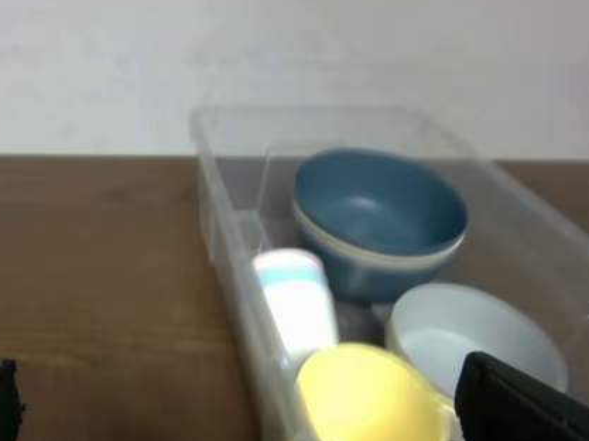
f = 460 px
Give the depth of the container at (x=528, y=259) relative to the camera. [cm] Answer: 38.9 cm
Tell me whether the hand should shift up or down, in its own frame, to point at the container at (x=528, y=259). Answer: Down
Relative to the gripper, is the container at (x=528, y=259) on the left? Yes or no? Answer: No
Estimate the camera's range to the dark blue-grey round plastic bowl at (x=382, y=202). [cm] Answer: 49.7 cm
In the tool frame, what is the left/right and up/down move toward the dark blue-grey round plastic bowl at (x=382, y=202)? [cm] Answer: Right by 16.4 cm / down by 13.3 cm
